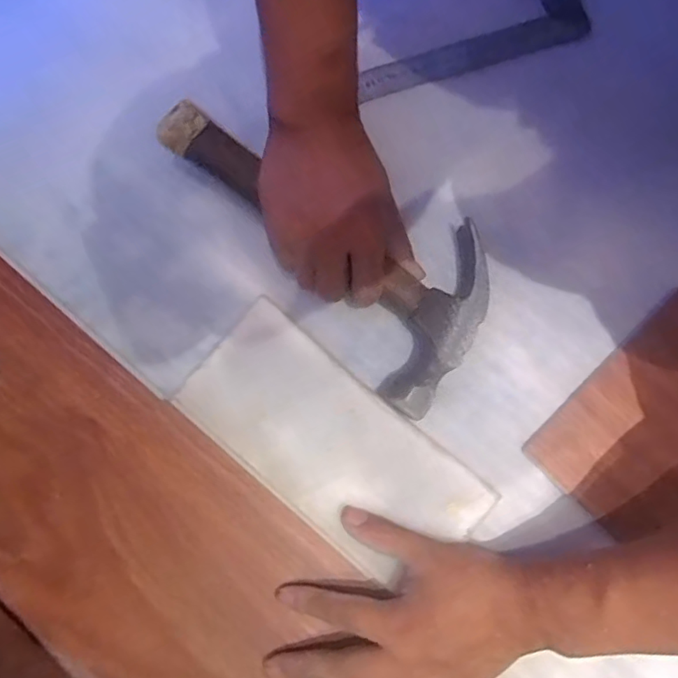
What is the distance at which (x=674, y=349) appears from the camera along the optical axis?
16.65 inches

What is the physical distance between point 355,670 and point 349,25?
0.408 m

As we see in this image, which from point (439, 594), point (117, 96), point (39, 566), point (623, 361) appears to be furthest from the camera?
point (117, 96)

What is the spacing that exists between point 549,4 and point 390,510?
454mm

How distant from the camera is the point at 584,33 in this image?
19.09 inches

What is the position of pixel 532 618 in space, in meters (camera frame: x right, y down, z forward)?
(0.119, 0.172, 0.339)

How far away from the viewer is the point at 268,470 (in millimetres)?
391

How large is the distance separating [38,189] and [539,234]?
0.418 meters

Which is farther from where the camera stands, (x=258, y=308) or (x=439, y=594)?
(x=258, y=308)

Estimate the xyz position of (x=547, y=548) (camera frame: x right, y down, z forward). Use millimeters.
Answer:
(151, 152, 398)

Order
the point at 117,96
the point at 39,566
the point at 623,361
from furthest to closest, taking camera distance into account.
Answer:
the point at 117,96 → the point at 623,361 → the point at 39,566

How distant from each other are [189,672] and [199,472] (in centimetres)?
13.2

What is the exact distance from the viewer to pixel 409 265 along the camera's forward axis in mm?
414

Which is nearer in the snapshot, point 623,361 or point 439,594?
point 439,594

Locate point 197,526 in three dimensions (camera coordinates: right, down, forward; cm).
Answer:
(-10.3, 13.6, 40.0)

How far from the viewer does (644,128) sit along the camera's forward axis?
0.462 metres

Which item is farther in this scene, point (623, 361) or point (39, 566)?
point (623, 361)

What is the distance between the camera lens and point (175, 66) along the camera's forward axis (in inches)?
18.93

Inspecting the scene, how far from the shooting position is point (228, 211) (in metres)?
0.452

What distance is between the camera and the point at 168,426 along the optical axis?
0.418m

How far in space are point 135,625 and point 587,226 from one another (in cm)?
45.7

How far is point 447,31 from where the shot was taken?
19.00 inches

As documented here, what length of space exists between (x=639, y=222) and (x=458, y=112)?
175 mm
